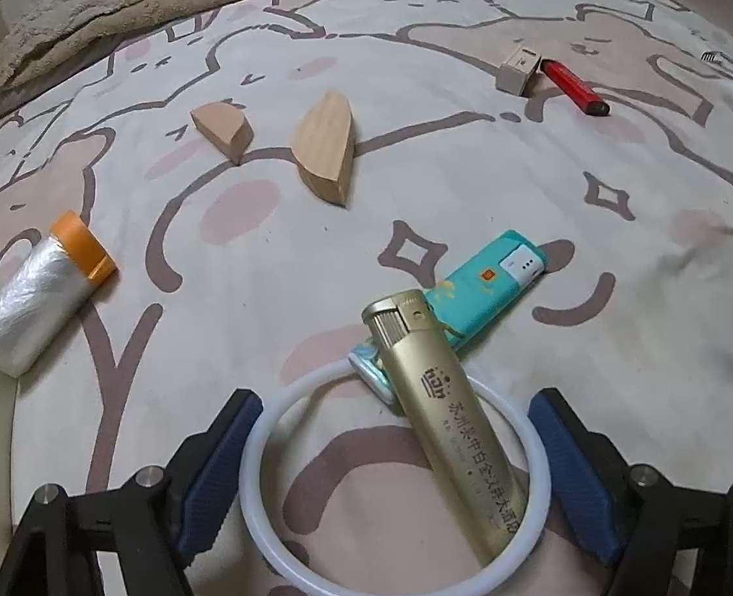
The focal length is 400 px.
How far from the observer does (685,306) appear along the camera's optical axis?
0.390 ft

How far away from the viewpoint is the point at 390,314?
0.362 ft

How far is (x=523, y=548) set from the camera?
0.076 metres

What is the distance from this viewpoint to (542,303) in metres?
0.133

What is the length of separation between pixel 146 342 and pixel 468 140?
185 millimetres

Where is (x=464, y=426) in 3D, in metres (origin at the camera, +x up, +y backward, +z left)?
(-0.033, -0.097, -0.025)

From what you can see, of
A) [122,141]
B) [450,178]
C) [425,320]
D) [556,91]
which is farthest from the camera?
[122,141]

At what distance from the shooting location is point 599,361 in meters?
0.116

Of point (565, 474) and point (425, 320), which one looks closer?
point (565, 474)

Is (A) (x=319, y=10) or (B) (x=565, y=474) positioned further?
(A) (x=319, y=10)

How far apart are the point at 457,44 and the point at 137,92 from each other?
33.8 centimetres

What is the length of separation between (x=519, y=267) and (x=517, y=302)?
0.041 ft

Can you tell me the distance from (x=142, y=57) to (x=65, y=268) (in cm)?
45.9

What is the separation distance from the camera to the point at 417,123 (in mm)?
212

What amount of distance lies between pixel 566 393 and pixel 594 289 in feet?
0.146

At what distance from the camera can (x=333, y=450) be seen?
11.5 cm

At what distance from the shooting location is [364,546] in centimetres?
9.6

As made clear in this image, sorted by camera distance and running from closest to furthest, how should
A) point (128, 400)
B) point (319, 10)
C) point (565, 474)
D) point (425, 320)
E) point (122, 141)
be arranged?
point (565, 474), point (425, 320), point (128, 400), point (122, 141), point (319, 10)

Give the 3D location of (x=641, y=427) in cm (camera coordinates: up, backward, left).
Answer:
(-4.2, -10.0, -8.6)

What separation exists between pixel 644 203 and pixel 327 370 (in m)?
0.162

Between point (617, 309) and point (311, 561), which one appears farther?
point (617, 309)

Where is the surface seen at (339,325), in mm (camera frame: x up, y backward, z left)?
(-10, -142, 10)

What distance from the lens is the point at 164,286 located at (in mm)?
169
